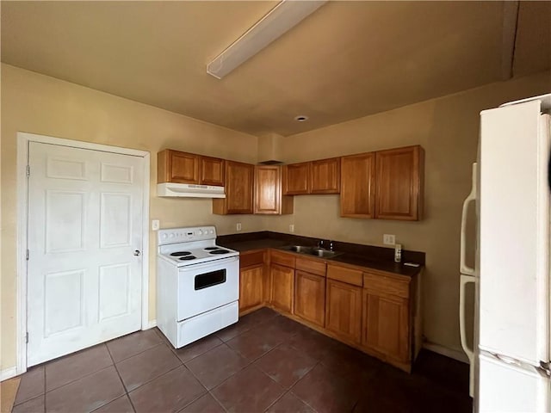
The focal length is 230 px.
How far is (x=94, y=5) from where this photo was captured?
1351mm

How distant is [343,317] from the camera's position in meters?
2.47

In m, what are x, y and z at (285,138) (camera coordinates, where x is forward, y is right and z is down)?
(3.89, 0.17, -1.18)

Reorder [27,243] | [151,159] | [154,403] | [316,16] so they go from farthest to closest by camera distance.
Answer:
[151,159] > [27,243] > [154,403] > [316,16]

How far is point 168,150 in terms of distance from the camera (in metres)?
2.62

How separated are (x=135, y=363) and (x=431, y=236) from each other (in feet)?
10.6

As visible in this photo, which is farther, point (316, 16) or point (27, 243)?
point (27, 243)

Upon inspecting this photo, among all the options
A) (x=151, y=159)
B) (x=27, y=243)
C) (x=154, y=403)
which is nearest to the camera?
(x=154, y=403)

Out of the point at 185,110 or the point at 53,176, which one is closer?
the point at 53,176

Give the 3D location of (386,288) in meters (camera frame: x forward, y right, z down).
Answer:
(2.16, 1.07, 0.79)

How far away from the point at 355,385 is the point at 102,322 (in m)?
2.60

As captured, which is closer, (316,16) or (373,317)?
(316,16)

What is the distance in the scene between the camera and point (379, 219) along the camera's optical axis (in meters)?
2.78

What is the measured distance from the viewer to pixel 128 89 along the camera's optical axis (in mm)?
2336

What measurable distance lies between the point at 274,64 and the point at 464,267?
1.94m

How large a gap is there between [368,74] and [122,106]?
259 centimetres

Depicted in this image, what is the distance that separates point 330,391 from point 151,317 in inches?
85.0

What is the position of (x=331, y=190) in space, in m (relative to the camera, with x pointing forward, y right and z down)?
(2.95, 0.73, -0.21)

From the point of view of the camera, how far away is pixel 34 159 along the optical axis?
2.06 metres

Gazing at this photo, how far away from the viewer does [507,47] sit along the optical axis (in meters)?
1.61

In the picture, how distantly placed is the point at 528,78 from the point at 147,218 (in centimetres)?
399

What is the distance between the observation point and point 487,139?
0.72m

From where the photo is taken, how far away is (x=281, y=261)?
122 inches
